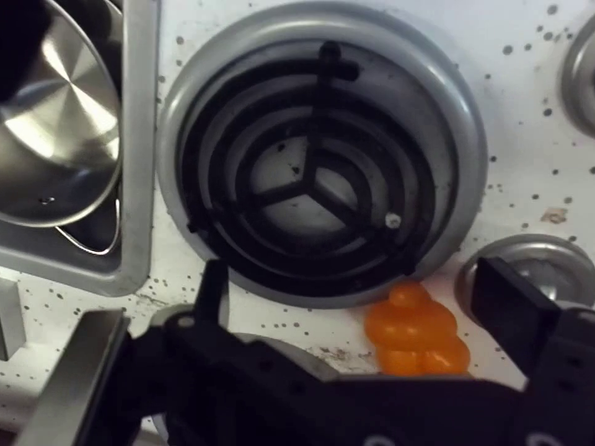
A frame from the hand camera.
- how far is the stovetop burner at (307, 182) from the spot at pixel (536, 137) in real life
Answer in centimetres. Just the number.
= 8.7
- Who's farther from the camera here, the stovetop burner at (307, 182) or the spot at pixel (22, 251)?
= spot at pixel (22, 251)
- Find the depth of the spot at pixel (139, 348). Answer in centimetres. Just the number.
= 10.8
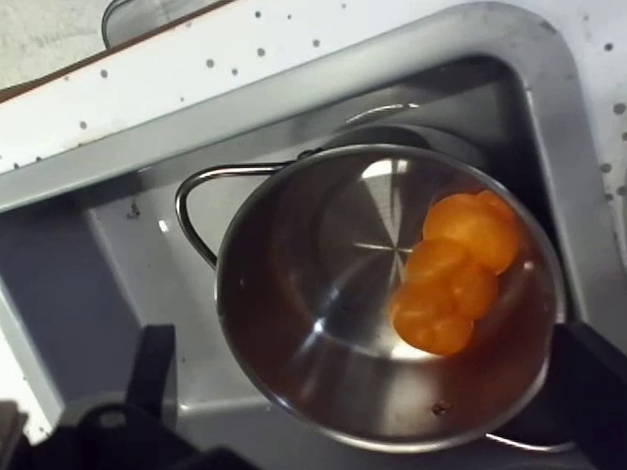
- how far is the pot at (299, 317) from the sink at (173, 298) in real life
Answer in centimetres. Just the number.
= 8.2
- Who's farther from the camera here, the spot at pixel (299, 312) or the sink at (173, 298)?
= sink at (173, 298)
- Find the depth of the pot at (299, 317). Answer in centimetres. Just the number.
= 30.5
